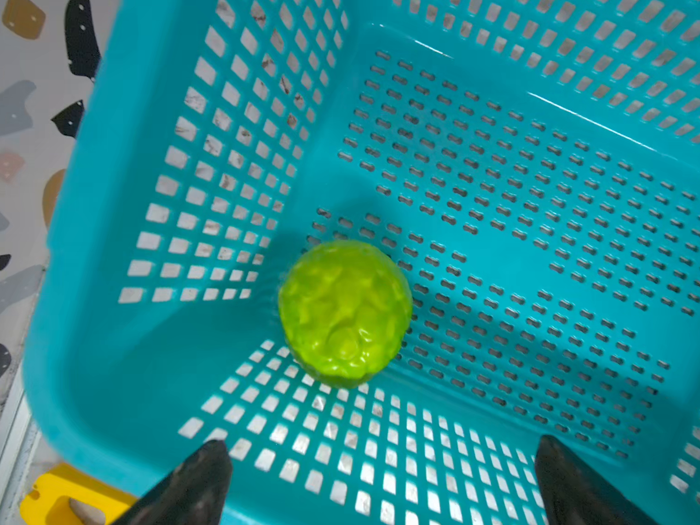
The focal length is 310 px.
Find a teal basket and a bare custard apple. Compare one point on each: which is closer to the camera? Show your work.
Teal basket: pixel (85, 220), depth ≈ 9.9 cm
Bare custard apple: pixel (345, 311), depth ≈ 14.0 cm
Compare the depths: 9.9 < 14.0
Answer: teal basket
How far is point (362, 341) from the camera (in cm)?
14.0
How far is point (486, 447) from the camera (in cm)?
18.4
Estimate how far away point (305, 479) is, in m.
0.13
